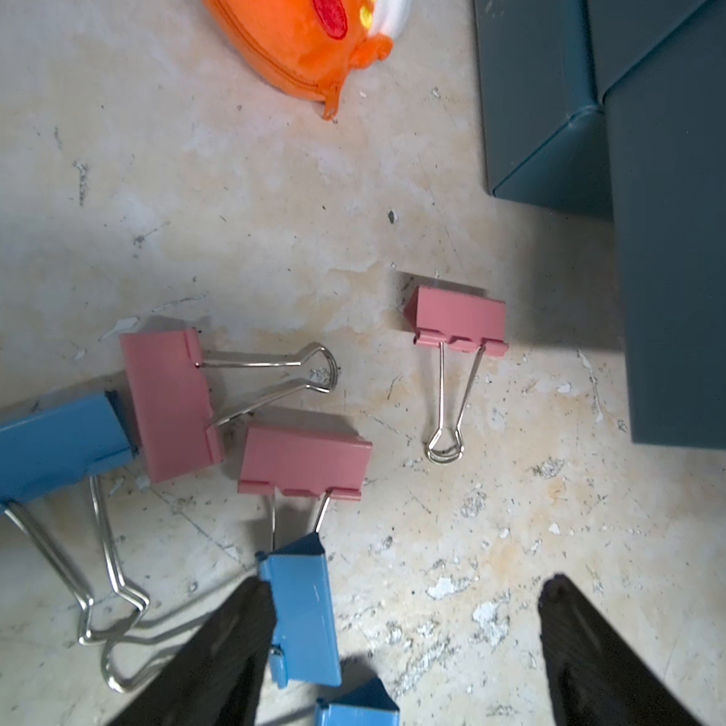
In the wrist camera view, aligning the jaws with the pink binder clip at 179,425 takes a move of 3.4 inches to the left and 0.1 inches up.
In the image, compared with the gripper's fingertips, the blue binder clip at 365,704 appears lower.
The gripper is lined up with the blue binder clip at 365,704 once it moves 0.8 inches to the left and 3.9 inches down.
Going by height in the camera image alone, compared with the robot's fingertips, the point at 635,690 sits lower.
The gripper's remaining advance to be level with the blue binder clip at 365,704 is 1.0 inches.
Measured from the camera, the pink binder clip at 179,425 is 5.9 inches away.
